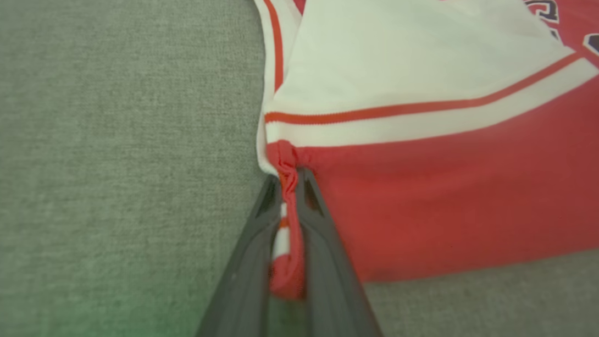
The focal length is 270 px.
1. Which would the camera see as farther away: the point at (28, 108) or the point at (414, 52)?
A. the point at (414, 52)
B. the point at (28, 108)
A.
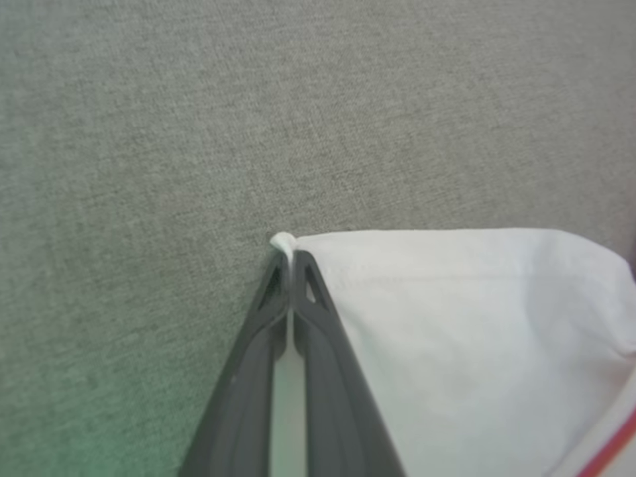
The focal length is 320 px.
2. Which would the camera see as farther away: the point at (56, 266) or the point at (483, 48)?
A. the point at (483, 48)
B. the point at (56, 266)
A.
